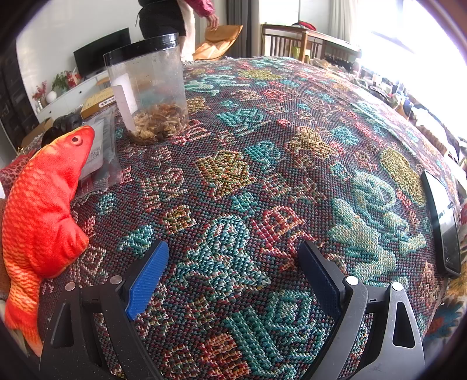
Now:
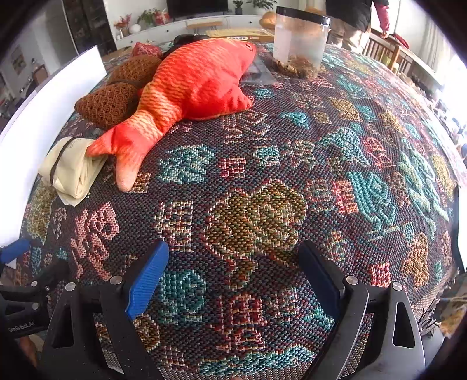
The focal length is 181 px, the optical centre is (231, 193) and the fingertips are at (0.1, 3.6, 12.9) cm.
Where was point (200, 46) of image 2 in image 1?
[20, 182]
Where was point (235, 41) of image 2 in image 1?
[58, 143]
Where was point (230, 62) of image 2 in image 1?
[47, 193]
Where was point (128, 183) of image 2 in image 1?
out of view
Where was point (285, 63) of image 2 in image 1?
[135, 130]
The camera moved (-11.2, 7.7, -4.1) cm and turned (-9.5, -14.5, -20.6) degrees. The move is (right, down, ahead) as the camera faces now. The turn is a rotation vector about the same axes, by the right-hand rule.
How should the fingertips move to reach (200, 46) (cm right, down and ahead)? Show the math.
In image 1: (20, 182)
Lens distortion: too large to triangulate
Depth by eye ≈ 14.7 cm
Right of the camera ≈ -3.4 cm
Down from the camera ≈ -16.2 cm
Offset = (right, down, depth) − fingertips = (-3.4, -16.2, 14.7) − (0.1, 3.6, 12.9) = (-3.5, -19.8, 1.8) cm
Between the fingers? no
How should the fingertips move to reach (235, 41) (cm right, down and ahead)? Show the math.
In image 1: (58, 143)
Lens distortion: too large to triangulate
Depth by eye ≈ 16.9 cm
Right of the camera ≈ 0.5 cm
Down from the camera ≈ -19.3 cm
Offset = (right, down, depth) − fingertips = (0.5, -19.3, 16.9) − (0.1, 3.6, 12.9) = (0.4, -22.9, 4.0) cm
Between the fingers? no
